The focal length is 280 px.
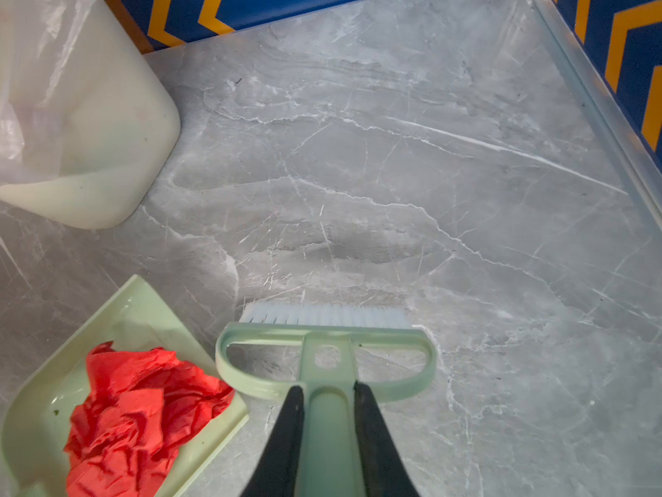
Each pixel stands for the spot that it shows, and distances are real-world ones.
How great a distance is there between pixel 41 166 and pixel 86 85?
7.5 centimetres

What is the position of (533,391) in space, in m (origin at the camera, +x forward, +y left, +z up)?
(0.215, -0.152, -0.100)

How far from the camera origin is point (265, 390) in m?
0.104

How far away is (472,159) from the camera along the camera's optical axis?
282mm

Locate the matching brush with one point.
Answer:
(324,357)

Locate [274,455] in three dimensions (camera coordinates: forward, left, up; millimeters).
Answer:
(62, 12, -42)

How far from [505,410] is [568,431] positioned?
4.1cm

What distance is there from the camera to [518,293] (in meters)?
0.237

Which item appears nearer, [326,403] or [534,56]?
[326,403]

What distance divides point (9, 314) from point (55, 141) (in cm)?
21.4

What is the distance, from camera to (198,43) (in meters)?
0.402

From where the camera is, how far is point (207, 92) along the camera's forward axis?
14.36 inches

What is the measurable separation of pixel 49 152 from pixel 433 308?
324mm

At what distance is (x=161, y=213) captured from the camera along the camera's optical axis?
0.312 metres

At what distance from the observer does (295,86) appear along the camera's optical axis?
13.66 inches

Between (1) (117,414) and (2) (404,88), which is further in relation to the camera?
(2) (404,88)

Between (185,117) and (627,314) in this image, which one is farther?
(185,117)

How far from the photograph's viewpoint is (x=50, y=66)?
192 millimetres
